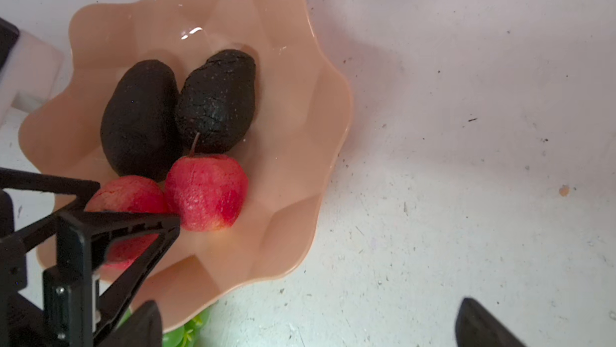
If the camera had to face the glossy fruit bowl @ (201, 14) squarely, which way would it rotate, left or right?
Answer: left
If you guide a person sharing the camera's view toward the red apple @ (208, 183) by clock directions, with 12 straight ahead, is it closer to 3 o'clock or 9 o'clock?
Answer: 9 o'clock
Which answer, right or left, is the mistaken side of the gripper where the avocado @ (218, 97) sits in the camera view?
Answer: right
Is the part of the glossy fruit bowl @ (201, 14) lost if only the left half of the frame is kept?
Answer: no
